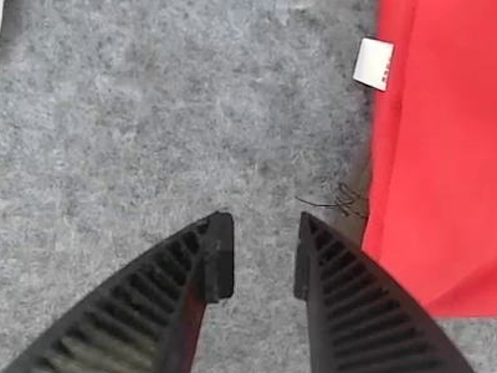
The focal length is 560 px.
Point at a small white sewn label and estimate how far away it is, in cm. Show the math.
Pixel: (373, 67)
Edge pixels: (368, 84), (379, 41)
Size in the image = √((379 - 368)² + (84 - 41)²) = 44 px
Physical size ≈ 1.4 cm
Depth = focal length · physical size / size in the image = 560 · 1.4 / 44 = 17.8 cm
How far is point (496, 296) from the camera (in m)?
0.201
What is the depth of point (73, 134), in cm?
20.8
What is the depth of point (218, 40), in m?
0.201
